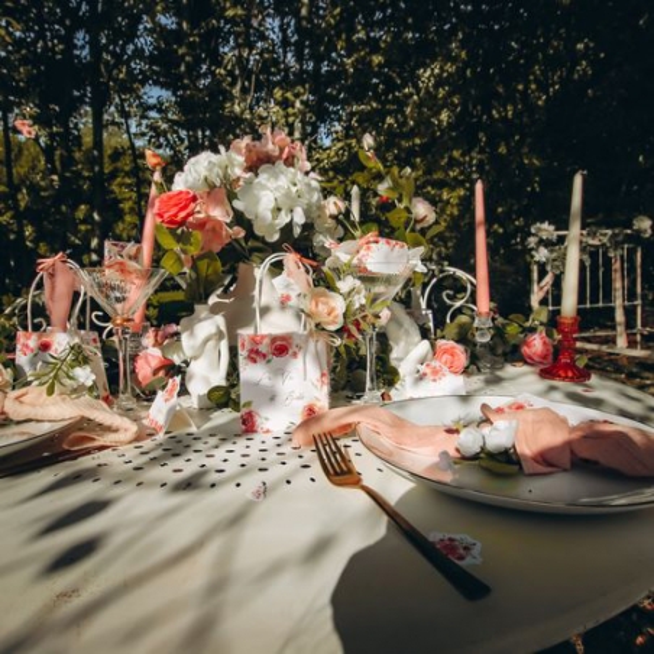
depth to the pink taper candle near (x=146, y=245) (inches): 40.4
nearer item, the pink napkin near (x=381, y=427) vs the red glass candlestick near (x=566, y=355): pink napkin
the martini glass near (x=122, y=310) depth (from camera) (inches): 37.9
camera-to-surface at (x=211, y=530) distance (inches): 26.5
